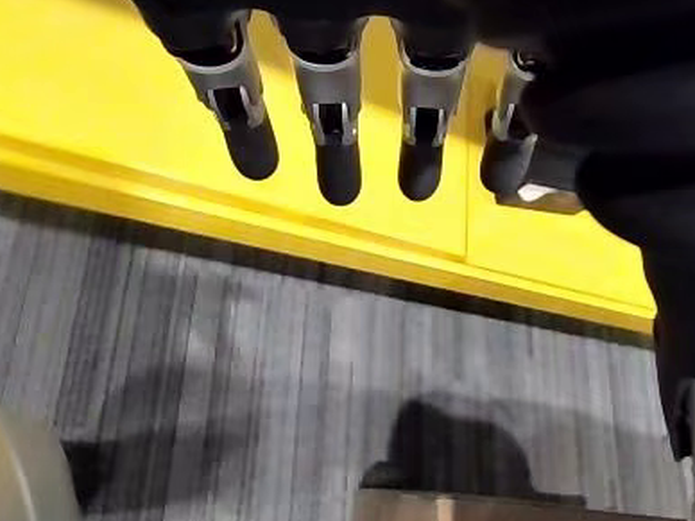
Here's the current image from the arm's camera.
Of pixel column 683, row 147 and pixel column 547, row 267, the more remote from the camera is pixel column 547, row 267.
The estimated depth of pixel column 448, row 226 from the camera is 472 mm.
From the lens, pixel column 561, row 273 is about 499 mm away.
Pixel column 434, row 307 sits 680 mm from the camera.
